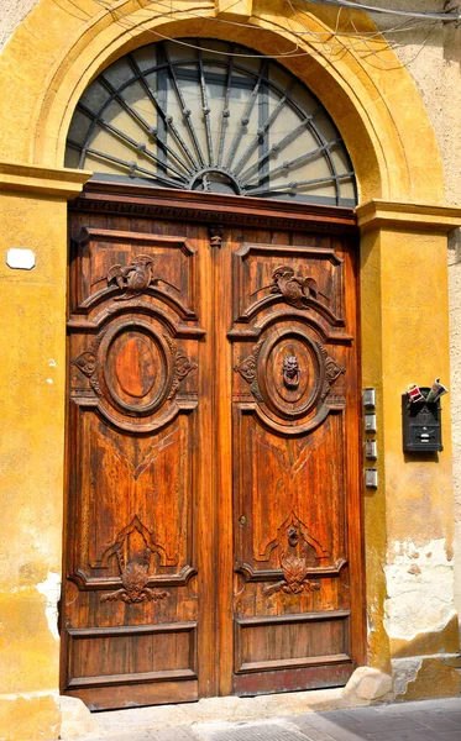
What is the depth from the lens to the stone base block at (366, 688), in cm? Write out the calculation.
Edge pixels: (341, 690), (392, 690)
Physical size across the line of sight ~ 32.0 cm
Size in pixels = 392 - 341 = 51 px
Focal length ~ 930 px
Depth = focal length * physical size / size in pixels = 930 * 32.0 / 51 = 583.5 cm
